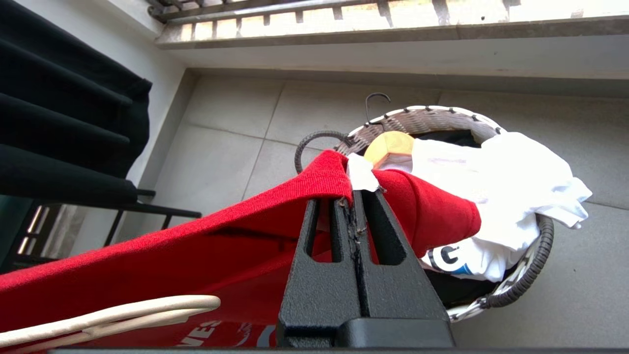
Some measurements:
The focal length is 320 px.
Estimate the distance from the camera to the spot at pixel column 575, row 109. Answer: About 749 millimetres
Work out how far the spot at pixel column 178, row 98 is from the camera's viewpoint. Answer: About 1542 millimetres
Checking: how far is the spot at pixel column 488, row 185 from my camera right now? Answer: About 459 millimetres
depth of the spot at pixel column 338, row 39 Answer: About 836 millimetres
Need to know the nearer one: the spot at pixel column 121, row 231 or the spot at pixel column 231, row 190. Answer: The spot at pixel column 231, row 190
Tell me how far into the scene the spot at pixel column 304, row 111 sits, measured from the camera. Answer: About 1182 millimetres
